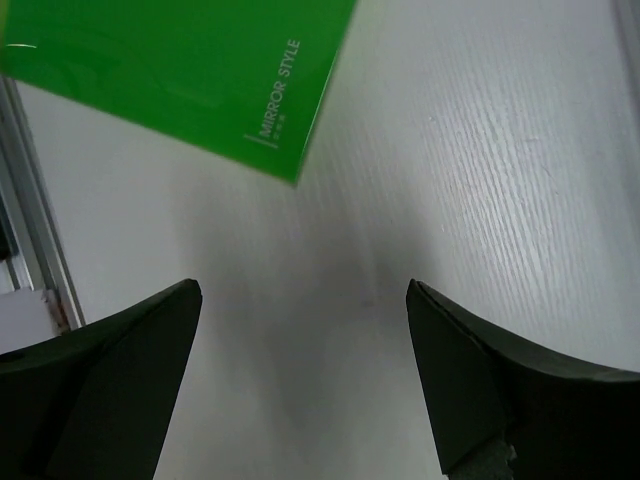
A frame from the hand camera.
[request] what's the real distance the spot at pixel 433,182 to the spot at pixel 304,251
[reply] 8.2 cm
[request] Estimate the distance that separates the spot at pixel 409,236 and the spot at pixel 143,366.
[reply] 15.3 cm
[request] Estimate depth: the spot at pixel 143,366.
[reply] 10.3 cm
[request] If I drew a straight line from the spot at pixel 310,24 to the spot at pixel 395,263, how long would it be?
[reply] 13.6 cm
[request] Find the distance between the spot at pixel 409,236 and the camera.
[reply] 21.6 cm
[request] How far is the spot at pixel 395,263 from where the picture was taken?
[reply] 22.0 cm
